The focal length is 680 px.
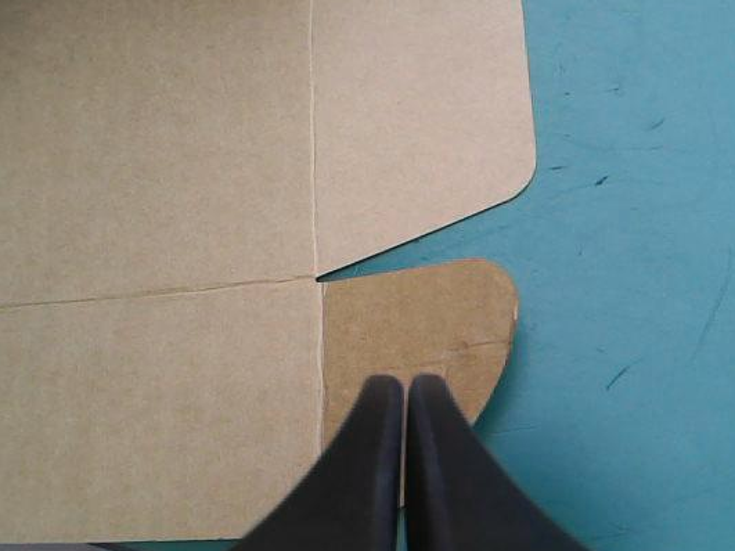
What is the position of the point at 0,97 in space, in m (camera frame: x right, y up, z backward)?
(-0.186, 0.091, -0.356)

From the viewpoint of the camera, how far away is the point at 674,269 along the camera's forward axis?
0.26 meters

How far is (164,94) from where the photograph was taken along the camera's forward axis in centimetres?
33.3

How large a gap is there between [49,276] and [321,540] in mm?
288

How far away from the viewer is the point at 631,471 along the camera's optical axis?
0.816 ft

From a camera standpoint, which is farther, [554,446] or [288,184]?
[288,184]

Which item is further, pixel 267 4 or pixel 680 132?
pixel 267 4

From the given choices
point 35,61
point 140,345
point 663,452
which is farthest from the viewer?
point 35,61

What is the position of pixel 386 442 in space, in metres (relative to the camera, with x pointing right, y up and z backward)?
(0.003, -0.023, -0.095)

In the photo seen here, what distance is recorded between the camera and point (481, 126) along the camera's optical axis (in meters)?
0.29

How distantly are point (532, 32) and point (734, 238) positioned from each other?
123 mm

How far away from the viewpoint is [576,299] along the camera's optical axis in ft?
0.88

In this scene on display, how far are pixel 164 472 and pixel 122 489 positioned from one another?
19 millimetres

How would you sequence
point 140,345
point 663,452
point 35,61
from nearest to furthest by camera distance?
point 663,452 → point 140,345 → point 35,61

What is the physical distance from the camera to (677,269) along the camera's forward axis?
0.857ft

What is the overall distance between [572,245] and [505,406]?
6.9 cm

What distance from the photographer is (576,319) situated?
26.5cm

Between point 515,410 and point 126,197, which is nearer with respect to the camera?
point 515,410

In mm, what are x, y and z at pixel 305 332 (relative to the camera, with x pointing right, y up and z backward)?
(-26, -24, -287)

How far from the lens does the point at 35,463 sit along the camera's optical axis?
0.30m

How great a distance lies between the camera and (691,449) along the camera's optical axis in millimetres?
246

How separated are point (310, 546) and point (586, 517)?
20.6 centimetres

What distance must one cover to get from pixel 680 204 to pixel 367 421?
0.21 metres
